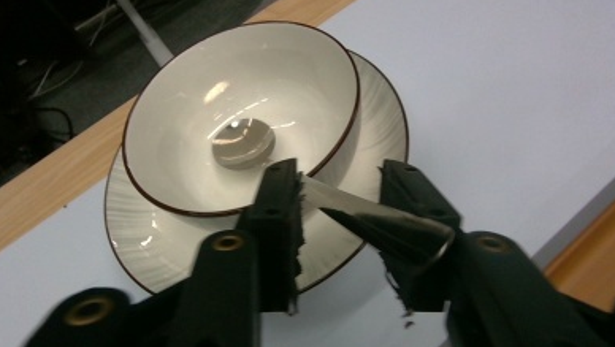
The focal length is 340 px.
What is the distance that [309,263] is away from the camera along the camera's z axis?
0.164 metres

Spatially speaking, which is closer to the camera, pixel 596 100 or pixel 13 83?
pixel 596 100

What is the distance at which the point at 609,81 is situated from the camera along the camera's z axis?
0.652 feet

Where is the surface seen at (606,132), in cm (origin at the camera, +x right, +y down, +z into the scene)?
(16.1, -2.2, 18.4)

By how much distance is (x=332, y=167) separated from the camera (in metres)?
0.137

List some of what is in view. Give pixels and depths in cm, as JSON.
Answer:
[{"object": "shiny spoon handle", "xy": [368, 214], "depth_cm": 8.4}]

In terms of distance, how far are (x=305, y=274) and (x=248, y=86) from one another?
111mm

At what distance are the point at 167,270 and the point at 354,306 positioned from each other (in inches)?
3.83

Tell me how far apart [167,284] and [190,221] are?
0.053m

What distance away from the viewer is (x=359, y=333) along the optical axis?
16.2cm

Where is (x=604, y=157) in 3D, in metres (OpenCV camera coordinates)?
(0.154, -0.008, 0.177)

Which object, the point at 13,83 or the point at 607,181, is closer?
the point at 607,181

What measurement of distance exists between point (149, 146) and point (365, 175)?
0.113m

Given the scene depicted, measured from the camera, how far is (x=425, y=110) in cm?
21.8

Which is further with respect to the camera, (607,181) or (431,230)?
(607,181)

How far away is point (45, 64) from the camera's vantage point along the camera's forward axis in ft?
5.370

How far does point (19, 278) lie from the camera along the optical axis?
0.226 m

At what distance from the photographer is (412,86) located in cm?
23.0
